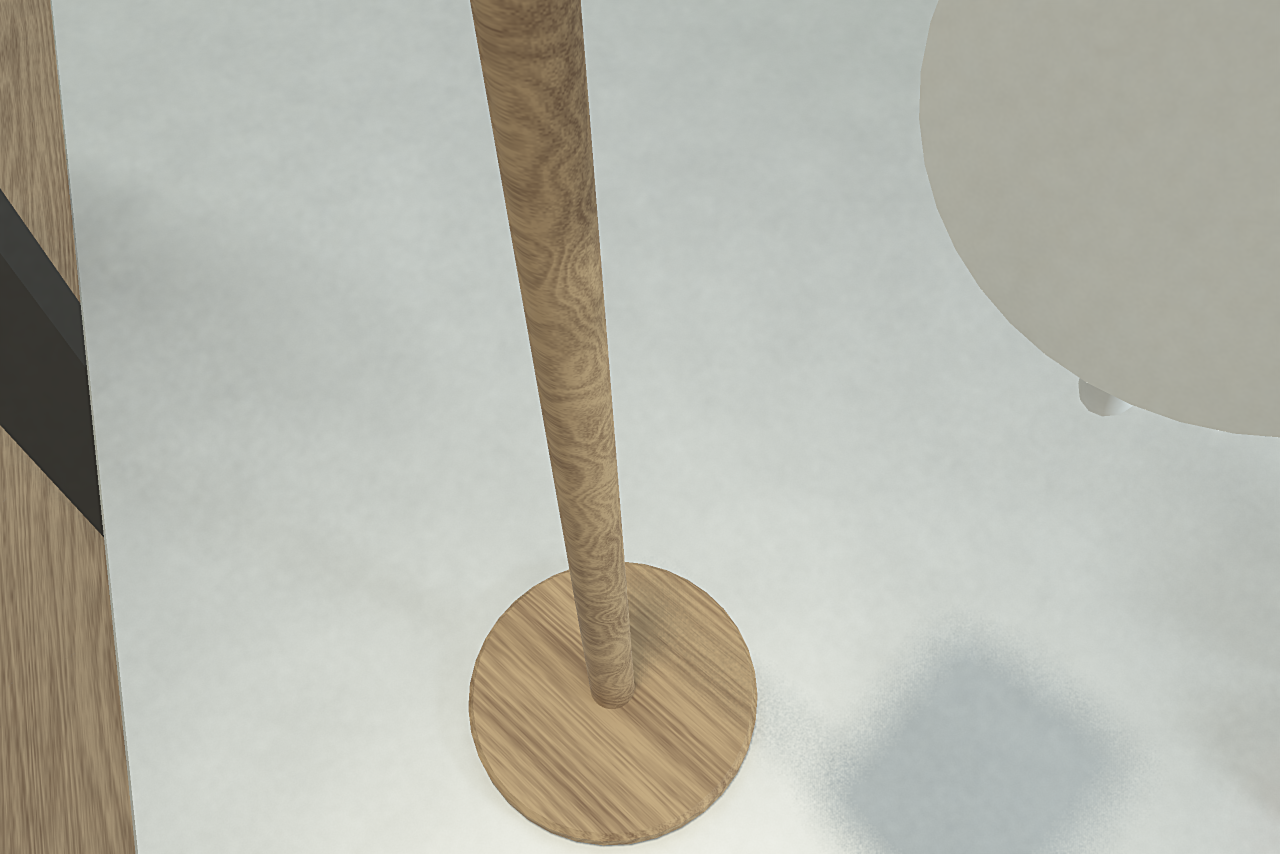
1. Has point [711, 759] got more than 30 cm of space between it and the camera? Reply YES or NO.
YES
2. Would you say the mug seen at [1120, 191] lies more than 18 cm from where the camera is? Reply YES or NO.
NO
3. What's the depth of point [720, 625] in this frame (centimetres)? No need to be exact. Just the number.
56
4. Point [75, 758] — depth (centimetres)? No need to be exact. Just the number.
122
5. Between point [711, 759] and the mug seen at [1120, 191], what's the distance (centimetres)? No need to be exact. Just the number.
43
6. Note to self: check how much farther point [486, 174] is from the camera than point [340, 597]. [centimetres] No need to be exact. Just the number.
21
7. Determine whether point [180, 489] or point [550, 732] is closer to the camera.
point [550, 732]
